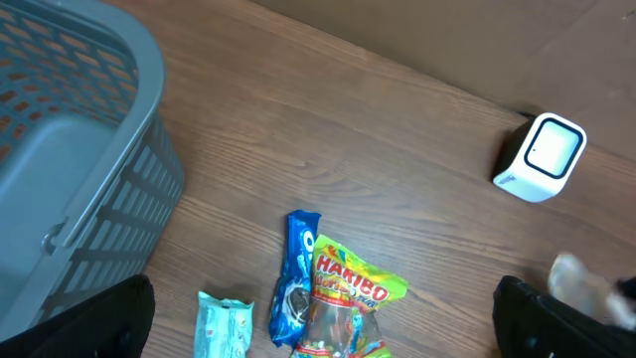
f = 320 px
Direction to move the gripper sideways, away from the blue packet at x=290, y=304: right.
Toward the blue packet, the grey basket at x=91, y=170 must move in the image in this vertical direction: down.
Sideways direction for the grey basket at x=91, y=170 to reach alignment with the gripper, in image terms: right.
